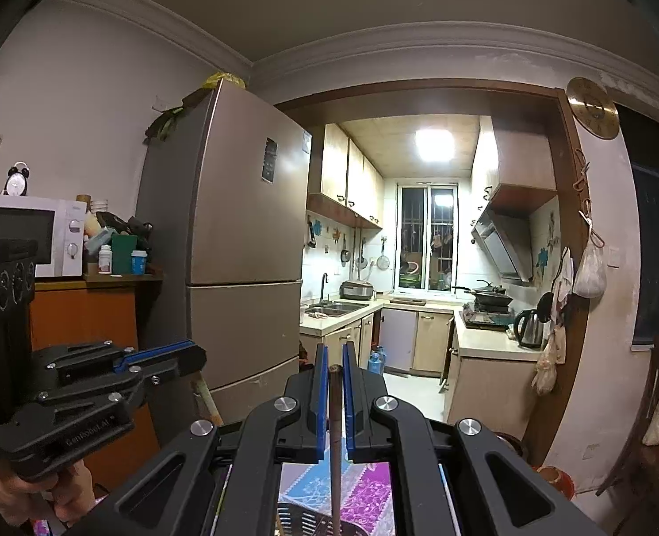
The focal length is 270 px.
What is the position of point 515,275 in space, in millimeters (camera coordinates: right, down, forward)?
(1424, 44, 1732)

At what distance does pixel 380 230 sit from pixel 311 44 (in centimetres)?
238.1

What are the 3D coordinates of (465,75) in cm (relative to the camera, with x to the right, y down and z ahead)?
(66.2, -96.3, 97.0)

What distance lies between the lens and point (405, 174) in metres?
3.115

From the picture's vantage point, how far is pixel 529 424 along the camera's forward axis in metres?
1.027

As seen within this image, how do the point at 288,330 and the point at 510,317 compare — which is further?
the point at 510,317

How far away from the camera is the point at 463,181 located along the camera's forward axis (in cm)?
296.5

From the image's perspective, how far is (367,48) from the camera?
1151 mm

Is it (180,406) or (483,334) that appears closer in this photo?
(180,406)

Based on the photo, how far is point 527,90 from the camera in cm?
83.8

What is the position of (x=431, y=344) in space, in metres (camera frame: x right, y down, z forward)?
(1.066, 0.791, 2.619)

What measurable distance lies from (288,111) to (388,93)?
60.8cm

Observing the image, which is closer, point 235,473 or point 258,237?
point 235,473

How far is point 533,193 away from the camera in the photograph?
46.77 inches

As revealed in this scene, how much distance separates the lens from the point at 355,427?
0.072 meters

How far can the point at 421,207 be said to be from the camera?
3.265m

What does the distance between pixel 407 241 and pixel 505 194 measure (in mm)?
2043

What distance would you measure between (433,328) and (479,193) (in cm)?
140.7

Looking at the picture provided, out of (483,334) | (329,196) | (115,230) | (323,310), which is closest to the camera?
(115,230)

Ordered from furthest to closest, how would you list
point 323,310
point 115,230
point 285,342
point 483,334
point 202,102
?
point 323,310, point 483,334, point 285,342, point 202,102, point 115,230

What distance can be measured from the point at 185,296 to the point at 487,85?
1.547 metres

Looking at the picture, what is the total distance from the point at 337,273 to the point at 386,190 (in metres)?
1.276

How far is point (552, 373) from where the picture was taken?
862 mm
